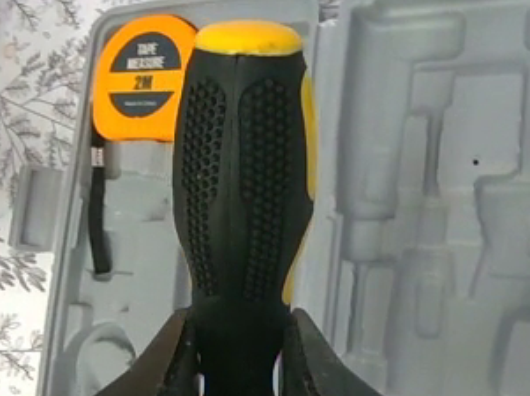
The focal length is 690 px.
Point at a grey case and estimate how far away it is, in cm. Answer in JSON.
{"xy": [490, 266], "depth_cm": 24.7}
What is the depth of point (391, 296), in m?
0.259
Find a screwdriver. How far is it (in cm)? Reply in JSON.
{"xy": [243, 175], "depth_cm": 11.5}
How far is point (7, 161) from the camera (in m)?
0.380
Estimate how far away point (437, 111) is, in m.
0.265
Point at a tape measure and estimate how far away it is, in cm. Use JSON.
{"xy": [138, 81], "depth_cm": 31.1}
